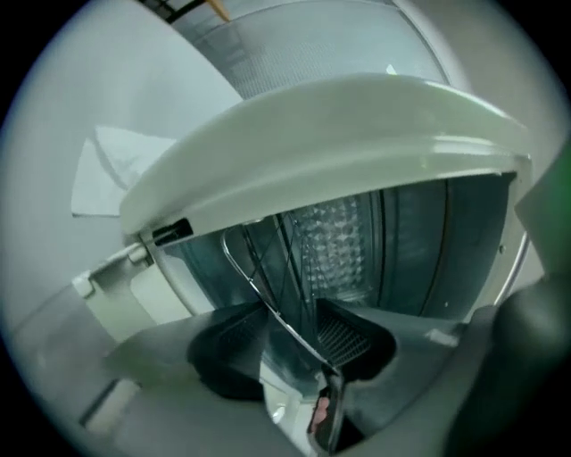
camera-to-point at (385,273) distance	24.5 centimeters
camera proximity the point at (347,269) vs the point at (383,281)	The point at (383,281)
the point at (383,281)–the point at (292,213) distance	25.0 centimeters
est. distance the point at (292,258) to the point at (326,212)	11.8 centimeters
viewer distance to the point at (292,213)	26.2 centimeters
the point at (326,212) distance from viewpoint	26.9 centimeters
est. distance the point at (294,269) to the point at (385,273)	19.9 centimeters
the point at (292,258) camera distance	27.8 centimeters
